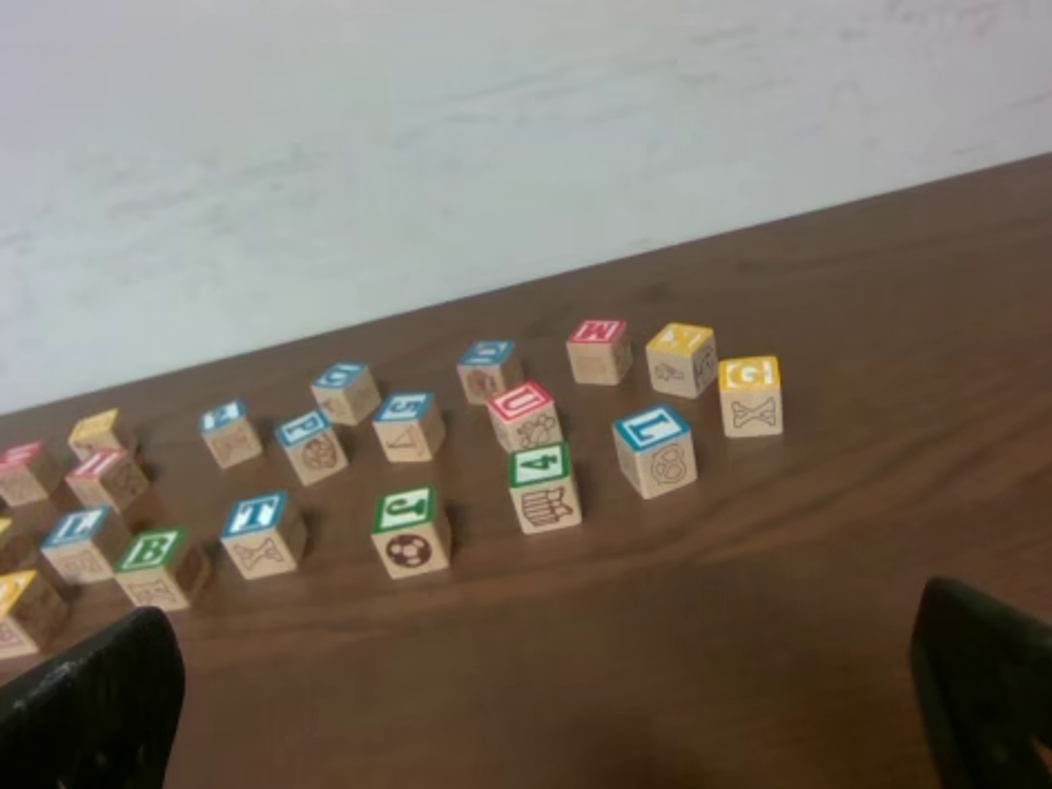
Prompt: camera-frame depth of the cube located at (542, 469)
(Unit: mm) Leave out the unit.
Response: 348

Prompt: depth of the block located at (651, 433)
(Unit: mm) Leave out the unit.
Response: 351

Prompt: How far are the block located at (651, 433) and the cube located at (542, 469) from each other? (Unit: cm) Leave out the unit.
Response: 5.6

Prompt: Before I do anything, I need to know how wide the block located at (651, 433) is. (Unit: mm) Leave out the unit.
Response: 36

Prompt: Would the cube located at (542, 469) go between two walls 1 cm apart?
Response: No

